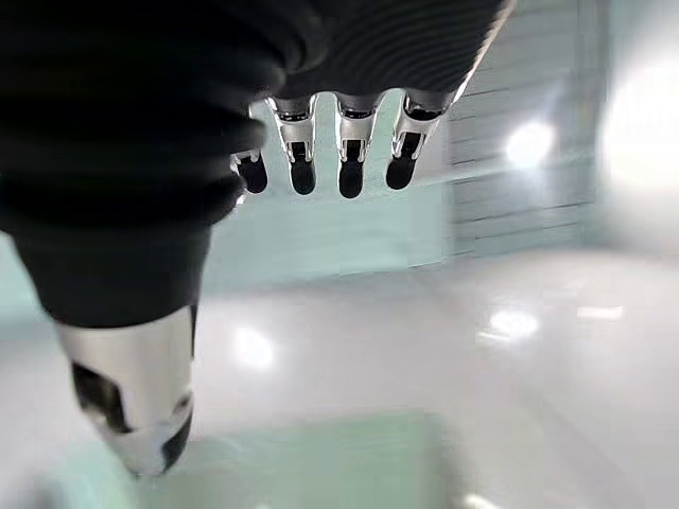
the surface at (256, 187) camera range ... 7.7 inches.
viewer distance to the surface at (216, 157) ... 2.1 inches.
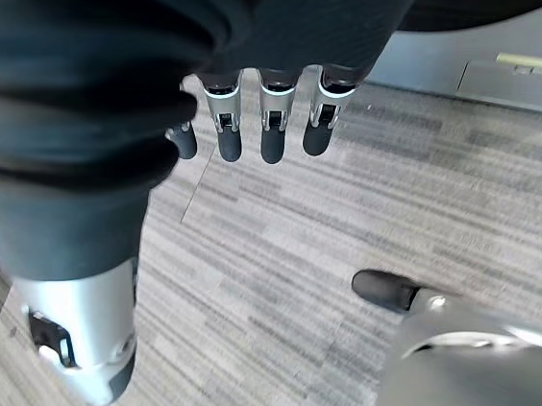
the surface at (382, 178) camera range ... 23.1 inches.
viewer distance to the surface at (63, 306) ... 2.4 inches.
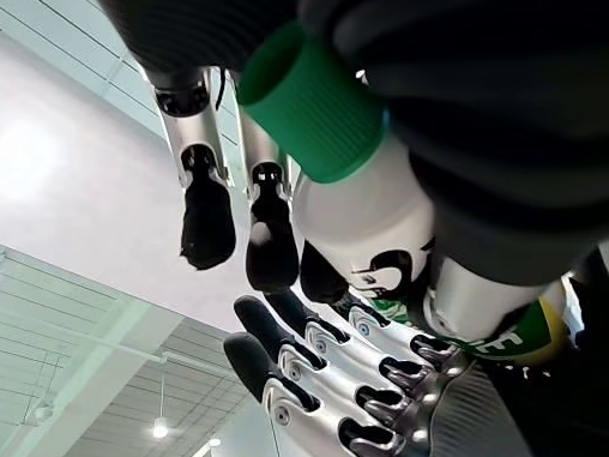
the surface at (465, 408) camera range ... 5.5 inches.
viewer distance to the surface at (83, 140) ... 48.7 inches.
